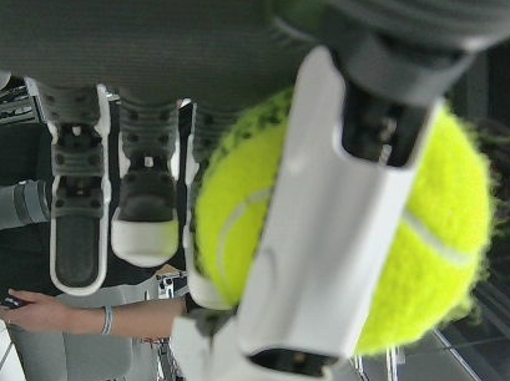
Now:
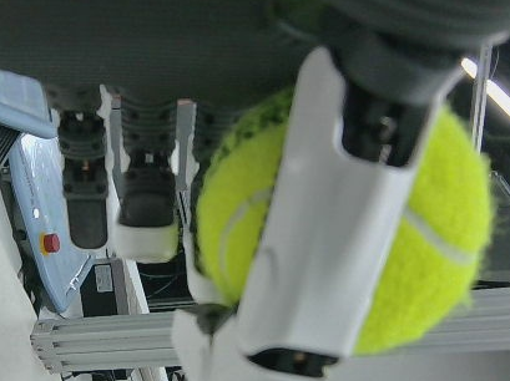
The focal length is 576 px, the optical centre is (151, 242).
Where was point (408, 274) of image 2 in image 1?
moved
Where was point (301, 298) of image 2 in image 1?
moved
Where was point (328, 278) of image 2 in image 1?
moved
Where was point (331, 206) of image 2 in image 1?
moved
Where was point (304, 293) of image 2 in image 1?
moved
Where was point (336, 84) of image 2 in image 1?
on the gripper
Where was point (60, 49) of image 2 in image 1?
on the gripper
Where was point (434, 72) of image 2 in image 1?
on the gripper
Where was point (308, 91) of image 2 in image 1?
on the gripper
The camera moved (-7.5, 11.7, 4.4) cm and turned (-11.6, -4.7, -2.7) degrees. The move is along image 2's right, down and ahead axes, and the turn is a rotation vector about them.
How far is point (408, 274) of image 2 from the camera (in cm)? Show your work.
In image 1: it moved, so can't triangulate
Depth by eye: about 9.4 cm
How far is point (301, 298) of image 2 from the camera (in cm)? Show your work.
In image 1: it moved, so can't triangulate
Depth by eye: about 8.4 cm
